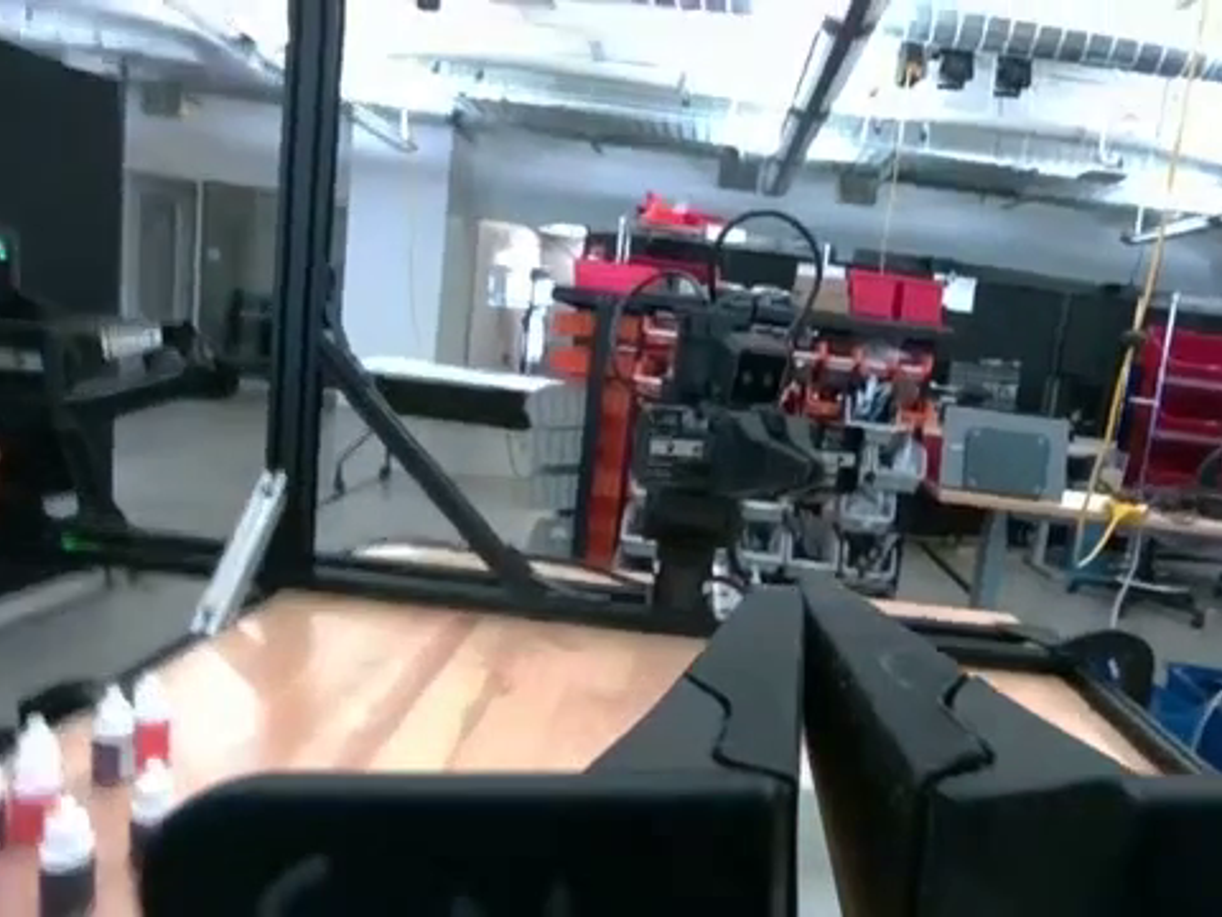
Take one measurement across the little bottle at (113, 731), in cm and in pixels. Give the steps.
Physical size ≈ 5.2 cm
Opposite edges: (113, 686), (113, 785)
Size in the image = 785 − 686 = 99 px
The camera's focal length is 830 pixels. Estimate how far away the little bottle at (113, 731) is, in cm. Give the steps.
Distance = focal length × physical size / size in the image = 830 × 5.2 / 99 = 43.6 cm
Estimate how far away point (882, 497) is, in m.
2.313
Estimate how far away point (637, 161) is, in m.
5.013
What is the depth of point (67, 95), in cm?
256.8
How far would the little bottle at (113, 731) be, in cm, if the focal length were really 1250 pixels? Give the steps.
Distance = focal length × physical size / size in the image = 1250 × 5.2 / 99 = 65.7 cm
